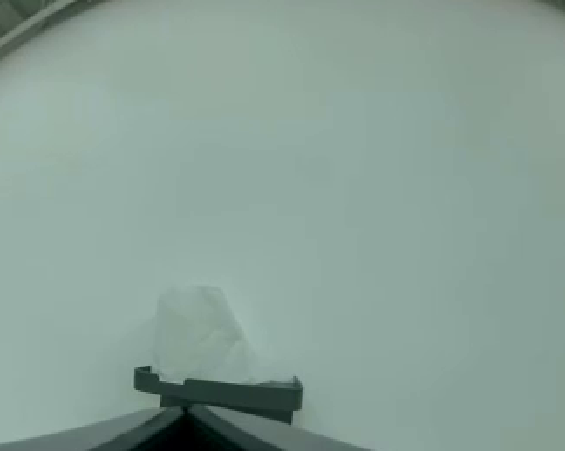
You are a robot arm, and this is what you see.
Need depth of the roll near (x=201, y=336) from the camera. Measure in millimetres.
Depth: 273mm.

Compute the norm of the vector from the spot at pixel (x=374, y=127) to the roll near (x=201, y=336). Measure in millimetres.
Estimated: 431mm.

Looking at this photo, what's the depth of the spot at pixel (x=264, y=401), in millimetres?
222mm from the camera.

Distance of the spot at pixel (x=299, y=154) from the lens, in millimetres?
I'd say 442mm.

Need depth of the spot at pixel (x=199, y=195) from the camera. Measure in millimetres.
407mm from the camera.

Camera distance of the spot at pixel (x=126, y=171), in millimetres?
Roughly 425mm.

